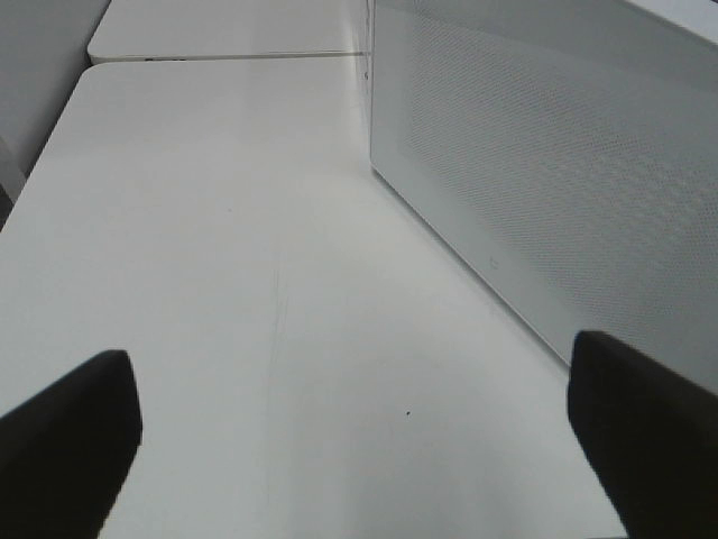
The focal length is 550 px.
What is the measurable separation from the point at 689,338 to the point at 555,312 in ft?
0.331

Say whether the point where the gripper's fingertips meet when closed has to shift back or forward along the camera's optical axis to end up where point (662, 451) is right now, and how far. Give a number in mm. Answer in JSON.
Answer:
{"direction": "back", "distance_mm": 30}

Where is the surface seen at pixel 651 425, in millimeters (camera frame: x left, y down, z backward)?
(-49, 30, -93)

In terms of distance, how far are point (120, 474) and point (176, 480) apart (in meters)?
0.269

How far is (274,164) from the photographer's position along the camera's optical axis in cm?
55.9

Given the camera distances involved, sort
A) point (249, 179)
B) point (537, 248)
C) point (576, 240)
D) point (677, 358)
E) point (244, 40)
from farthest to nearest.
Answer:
point (244, 40)
point (249, 179)
point (537, 248)
point (576, 240)
point (677, 358)

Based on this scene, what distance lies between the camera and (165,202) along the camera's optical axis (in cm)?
52.4

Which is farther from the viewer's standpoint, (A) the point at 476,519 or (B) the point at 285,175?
(B) the point at 285,175

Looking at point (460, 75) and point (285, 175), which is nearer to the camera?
point (460, 75)

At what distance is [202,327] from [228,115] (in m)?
0.280

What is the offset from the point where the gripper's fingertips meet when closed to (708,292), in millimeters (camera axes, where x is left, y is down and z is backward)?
(-171, -9, -151)

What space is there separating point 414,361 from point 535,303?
3.85 inches

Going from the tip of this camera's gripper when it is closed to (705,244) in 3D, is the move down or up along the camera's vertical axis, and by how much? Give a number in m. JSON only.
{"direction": "up", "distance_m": 0.032}

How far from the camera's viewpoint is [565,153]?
1.039ft

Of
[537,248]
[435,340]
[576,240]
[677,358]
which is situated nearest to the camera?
[677,358]

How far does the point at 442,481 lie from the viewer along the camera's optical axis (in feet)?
1.149

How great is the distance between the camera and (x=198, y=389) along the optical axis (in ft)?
1.294

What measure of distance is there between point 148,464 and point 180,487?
1.08 inches

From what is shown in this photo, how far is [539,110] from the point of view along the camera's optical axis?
1.056 ft

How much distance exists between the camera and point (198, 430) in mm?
374

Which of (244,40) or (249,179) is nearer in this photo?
(249,179)

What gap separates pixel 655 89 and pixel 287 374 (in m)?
0.288

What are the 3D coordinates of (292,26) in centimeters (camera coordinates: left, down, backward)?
(8.7, -29.4, -74.9)

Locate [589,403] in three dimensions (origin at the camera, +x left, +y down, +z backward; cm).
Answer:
(-4.7, 3.2, -11.4)

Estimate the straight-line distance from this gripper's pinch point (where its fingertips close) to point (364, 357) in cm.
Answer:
29.3

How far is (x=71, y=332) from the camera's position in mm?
427

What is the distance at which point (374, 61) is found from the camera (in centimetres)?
45.7
